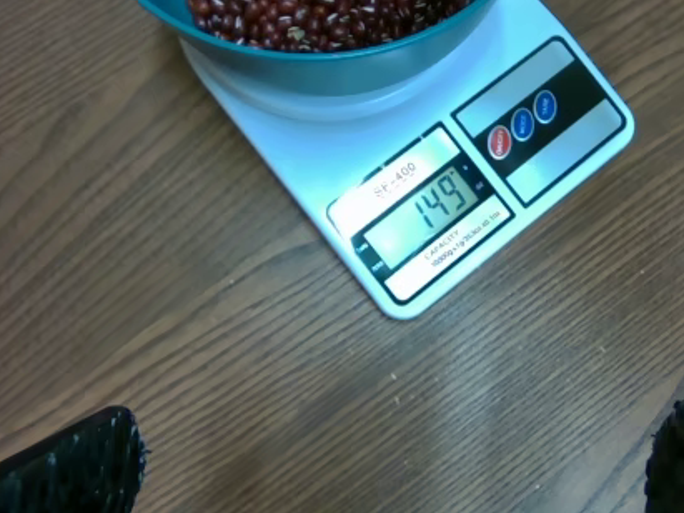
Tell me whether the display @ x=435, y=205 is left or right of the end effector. right
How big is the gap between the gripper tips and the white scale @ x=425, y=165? 0.168 m
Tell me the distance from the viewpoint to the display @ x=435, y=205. 0.245 m
